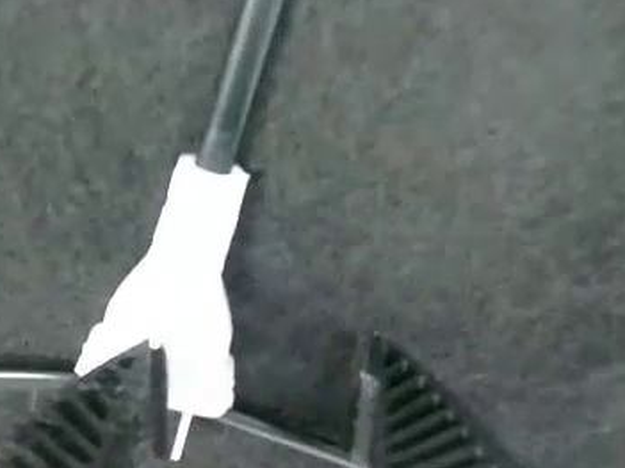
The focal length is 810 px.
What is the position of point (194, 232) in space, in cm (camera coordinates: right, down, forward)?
(-1.7, 0.0, 11.7)

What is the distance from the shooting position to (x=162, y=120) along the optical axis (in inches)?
4.43

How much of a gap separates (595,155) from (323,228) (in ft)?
0.13

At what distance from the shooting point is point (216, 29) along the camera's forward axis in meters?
0.11

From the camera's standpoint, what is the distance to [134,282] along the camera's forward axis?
0.407ft

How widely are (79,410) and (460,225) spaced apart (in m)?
0.06

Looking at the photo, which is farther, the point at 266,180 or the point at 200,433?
the point at 200,433

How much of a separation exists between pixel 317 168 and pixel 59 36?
4.0 cm

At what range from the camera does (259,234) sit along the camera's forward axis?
0.12 meters

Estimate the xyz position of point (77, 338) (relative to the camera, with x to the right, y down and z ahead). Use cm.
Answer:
(-4.0, 1.8, 13.4)

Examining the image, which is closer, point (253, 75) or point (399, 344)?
point (253, 75)

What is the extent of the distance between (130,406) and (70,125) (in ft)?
0.13

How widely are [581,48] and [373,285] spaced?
4.4 cm

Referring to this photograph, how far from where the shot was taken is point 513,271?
0.416ft

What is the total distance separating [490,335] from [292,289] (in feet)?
0.11

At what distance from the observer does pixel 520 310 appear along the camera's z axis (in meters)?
0.13

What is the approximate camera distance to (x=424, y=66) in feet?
0.36

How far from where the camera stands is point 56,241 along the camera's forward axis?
12.4 cm

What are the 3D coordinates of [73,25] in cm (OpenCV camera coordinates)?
(-3.1, -2.8, 10.5)

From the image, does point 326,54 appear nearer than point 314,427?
Yes

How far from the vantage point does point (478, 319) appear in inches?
5.20
